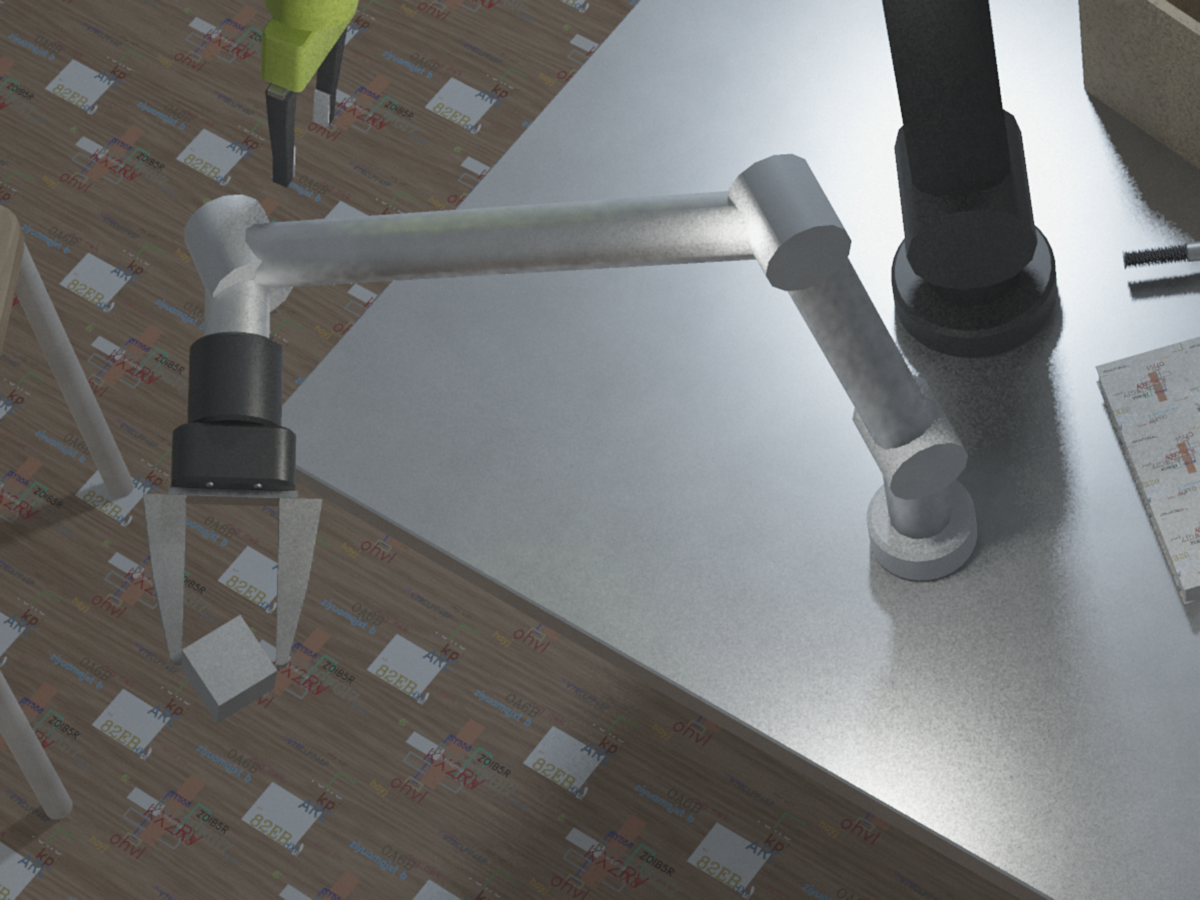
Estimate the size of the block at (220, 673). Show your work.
True size ≈ 5.5 cm
Opposite edges: (194, 689), (262, 648)
Size in pixels = √((262 − 194)² + (689 − 648)²) = 79 px
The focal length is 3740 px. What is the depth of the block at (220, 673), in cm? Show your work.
Depth = focal length × true size ÷ size in pixels = 3740 × 5.5 ÷ 79 = 260.4 cm
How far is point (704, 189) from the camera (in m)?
3.074
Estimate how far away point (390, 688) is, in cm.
374.9
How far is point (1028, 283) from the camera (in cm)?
293.0
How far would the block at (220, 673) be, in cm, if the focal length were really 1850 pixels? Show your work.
Depth = focal length × true size ÷ size in pixels = 1850 × 5.5 ÷ 79 = 128.8 cm
